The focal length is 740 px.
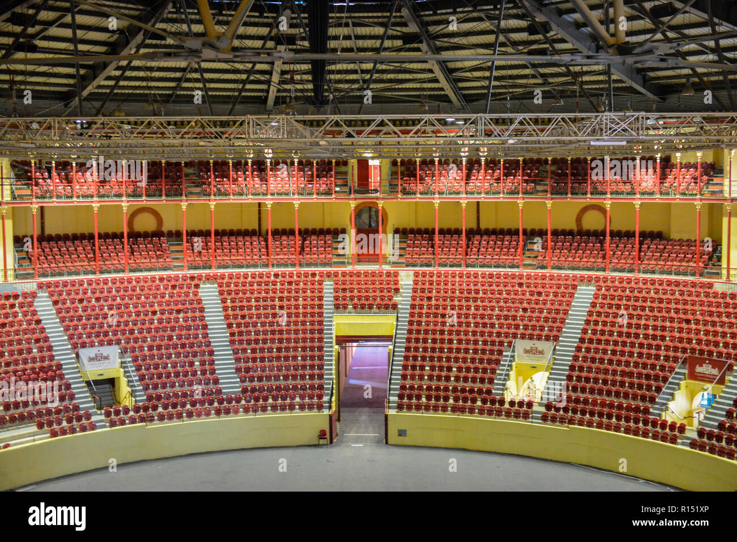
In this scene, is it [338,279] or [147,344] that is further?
[338,279]

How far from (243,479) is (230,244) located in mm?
15363

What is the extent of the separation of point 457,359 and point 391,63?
1337 cm

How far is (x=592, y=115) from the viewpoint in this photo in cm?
2384

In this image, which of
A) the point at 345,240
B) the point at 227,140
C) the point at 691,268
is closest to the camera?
the point at 227,140

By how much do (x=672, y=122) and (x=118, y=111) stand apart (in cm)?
2442

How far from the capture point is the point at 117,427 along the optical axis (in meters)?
24.2

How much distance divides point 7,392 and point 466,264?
774 inches

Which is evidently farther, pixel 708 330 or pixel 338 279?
pixel 338 279

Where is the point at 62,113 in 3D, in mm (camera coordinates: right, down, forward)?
(-14217, -7326, 34344)

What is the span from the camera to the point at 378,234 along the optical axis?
3753cm

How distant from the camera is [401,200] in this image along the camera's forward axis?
34.5 meters

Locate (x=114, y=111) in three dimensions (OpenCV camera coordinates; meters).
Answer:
(-10.99, -6.91, 31.92)

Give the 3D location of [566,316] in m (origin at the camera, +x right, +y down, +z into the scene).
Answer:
(7.79, 1.81, 29.06)

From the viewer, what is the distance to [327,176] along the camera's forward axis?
3628 cm

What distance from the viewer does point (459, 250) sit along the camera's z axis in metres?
35.1

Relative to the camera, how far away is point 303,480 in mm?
22375

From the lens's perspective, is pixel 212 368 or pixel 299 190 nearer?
pixel 212 368

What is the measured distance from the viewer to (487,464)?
78.5ft

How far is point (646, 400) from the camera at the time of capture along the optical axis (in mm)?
24000

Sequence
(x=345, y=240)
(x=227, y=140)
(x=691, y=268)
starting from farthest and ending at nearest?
(x=345, y=240) → (x=691, y=268) → (x=227, y=140)

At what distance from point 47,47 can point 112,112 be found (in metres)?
4.54

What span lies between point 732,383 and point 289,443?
48.3 feet
